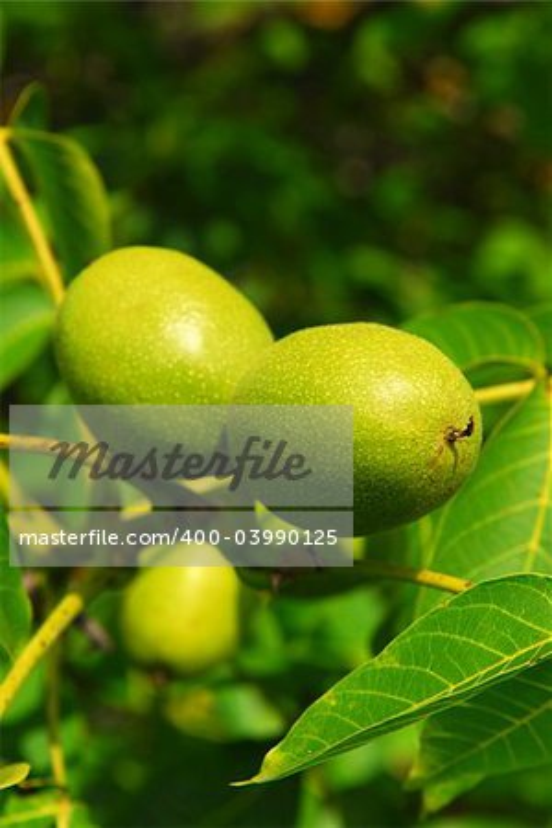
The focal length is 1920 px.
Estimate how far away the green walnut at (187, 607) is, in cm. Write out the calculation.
Edge pixels: (180, 544), (180, 671)
Actual size ≈ 3.1 cm
Size in the image = 671 - 544 = 127 px
Distance = focal length * actual size / size in the image = 1920 * 3.1 / 127 = 46.9 cm
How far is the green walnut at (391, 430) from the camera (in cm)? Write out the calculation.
Edge pixels: (292, 334), (443, 504)
Actual size ≈ 4.2 cm
Size in the image = sqrt((443 - 292)^2 + (504 - 334)^2) = 227 px
Distance = focal length * actual size / size in the image = 1920 * 4.2 / 227 = 35.5 cm
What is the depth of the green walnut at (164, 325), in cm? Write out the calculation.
Edge pixels: (56, 333), (272, 333)
Actual size ≈ 4.4 cm
Size in the image = 272 - 56 = 216 px
Distance = focal length * actual size / size in the image = 1920 * 4.4 / 216 = 39.1 cm
